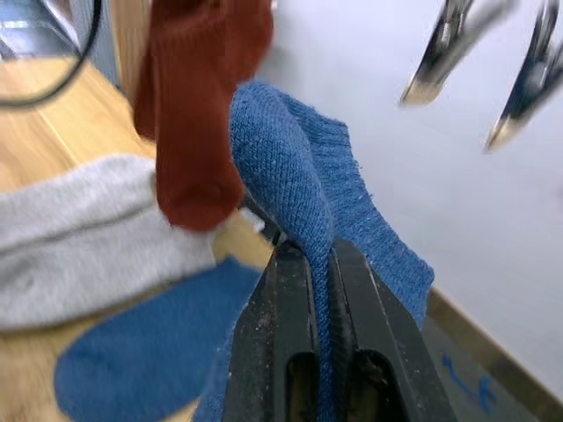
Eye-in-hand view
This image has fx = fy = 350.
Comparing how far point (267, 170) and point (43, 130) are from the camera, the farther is point (43, 130).
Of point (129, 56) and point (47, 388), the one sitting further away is point (129, 56).
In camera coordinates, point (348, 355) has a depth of 2.4 inches.
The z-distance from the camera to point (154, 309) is 10.6 inches.
